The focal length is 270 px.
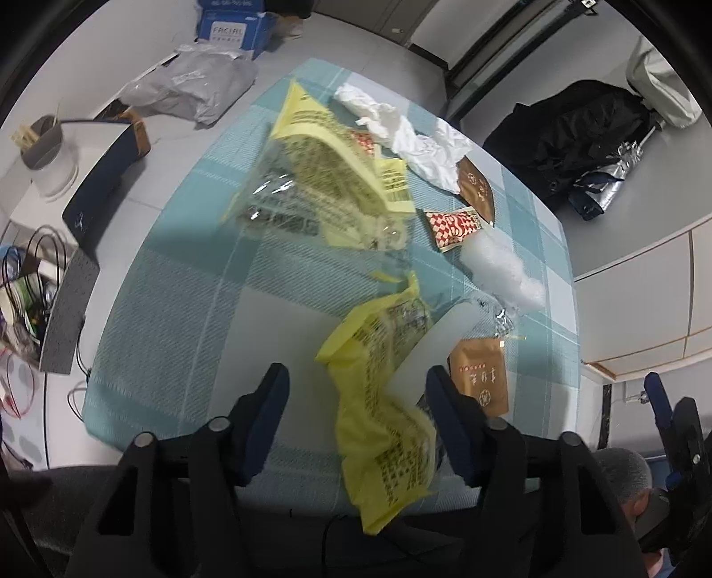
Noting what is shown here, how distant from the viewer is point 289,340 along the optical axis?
136mm

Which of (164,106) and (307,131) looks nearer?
(307,131)

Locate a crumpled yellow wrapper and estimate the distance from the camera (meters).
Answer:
(382, 427), 0.120 meters

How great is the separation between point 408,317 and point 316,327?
0.173 ft

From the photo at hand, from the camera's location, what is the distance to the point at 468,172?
227 millimetres

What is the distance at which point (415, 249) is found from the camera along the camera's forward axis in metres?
0.186

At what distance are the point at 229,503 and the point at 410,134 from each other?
244mm

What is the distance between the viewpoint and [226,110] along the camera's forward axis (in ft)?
1.971

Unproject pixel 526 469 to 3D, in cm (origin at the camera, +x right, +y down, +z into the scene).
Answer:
(4.5, 4.3, 5.2)

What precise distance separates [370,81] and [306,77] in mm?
78

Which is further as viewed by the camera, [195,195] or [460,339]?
[460,339]

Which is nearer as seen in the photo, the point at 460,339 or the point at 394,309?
the point at 394,309

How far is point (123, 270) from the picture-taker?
41.0cm

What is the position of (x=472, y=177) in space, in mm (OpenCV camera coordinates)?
(112, -123, 229)

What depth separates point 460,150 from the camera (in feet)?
0.665

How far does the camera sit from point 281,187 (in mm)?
150

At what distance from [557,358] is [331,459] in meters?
0.257

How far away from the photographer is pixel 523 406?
20.0 cm
